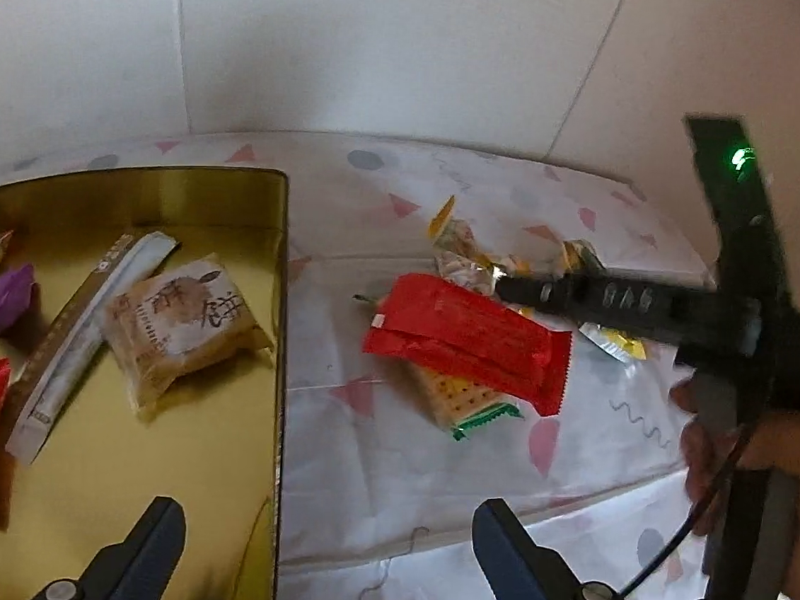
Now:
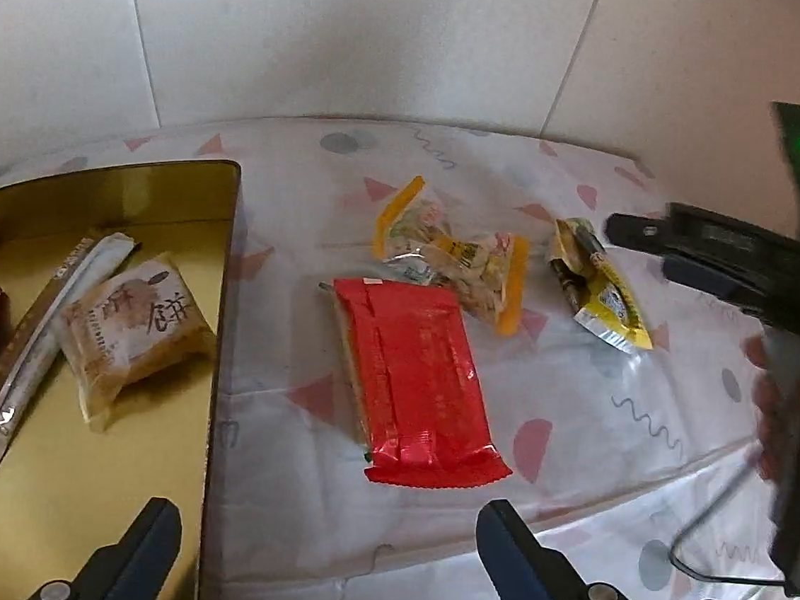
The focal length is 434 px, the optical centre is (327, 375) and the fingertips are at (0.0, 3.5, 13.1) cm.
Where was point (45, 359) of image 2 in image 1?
[88, 350]
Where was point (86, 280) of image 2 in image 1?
[128, 275]
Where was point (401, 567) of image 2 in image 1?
[436, 547]
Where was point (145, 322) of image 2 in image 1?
[198, 318]
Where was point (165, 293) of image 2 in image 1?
[218, 292]
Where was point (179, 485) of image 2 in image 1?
[222, 475]
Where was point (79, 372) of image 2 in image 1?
[128, 363]
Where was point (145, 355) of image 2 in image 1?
[200, 349]
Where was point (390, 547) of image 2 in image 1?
[425, 529]
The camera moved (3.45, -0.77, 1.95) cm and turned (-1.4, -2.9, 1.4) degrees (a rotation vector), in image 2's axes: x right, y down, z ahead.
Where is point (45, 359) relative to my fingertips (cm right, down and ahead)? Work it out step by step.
Same point in image 1: (88, 350)
Lens distortion: too large to triangulate
Estimated depth: about 21.6 cm
Right of the camera: about -16.6 cm
Down from the camera: about -0.9 cm
From the fingertips = (right, down, depth) - fingertips = (-16.6, -0.9, 21.6) - (0.0, 3.5, 13.1) = (-16.6, -4.4, 8.5) cm
Would closing now pinch that exact spot? no
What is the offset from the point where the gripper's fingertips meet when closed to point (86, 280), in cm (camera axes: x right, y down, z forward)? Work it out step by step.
Same point in image 1: (128, 275)
Lens distortion: too large to triangulate
Estimated depth: about 23.7 cm
Right of the camera: about -15.1 cm
Down from the camera: about -6.0 cm
From the fingertips = (right, down, depth) - fingertips = (-15.1, -6.0, 23.7) - (0.0, 3.5, 13.1) = (-15.1, -9.5, 10.6) cm
Would closing now pinch that exact spot? no
